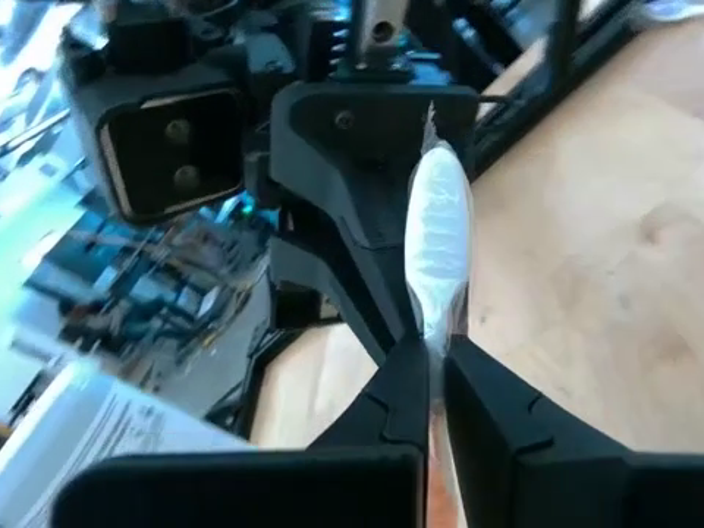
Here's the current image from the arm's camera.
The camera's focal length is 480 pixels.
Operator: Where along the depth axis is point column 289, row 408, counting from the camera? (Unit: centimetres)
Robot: 52.5 centimetres
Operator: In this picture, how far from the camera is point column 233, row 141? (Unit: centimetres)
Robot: 16.5 centimetres
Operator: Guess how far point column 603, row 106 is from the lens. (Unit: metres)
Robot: 0.388 metres
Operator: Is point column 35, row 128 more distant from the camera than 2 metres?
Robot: Yes
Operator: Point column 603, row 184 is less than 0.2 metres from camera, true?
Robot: No
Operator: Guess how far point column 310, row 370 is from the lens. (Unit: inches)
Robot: 21.3 inches
